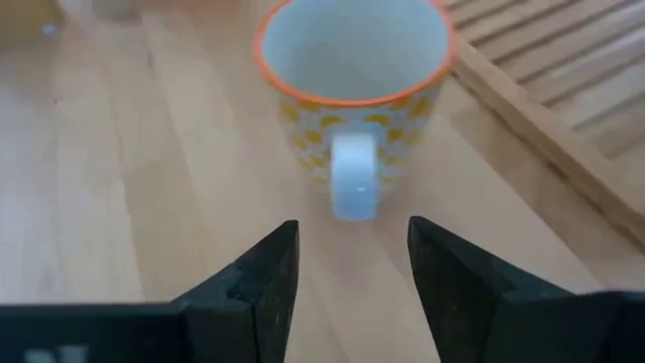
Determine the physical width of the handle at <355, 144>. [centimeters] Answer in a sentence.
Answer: The real-world width of the handle at <355, 144> is close to 1.6 centimeters.
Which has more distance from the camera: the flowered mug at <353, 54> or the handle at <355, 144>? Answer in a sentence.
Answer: Of the handle at <355, 144> and the flowered mug at <353, 54>, the more distant from the viewpoint is the flowered mug.
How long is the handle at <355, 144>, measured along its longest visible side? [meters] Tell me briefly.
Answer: End to end, the handle at <355, 144> spans about 0.034 meters.
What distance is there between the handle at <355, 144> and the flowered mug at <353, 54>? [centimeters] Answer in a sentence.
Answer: The handle at <355, 144> and the flowered mug at <353, 54> sit about 5.4 centimeters from each other.
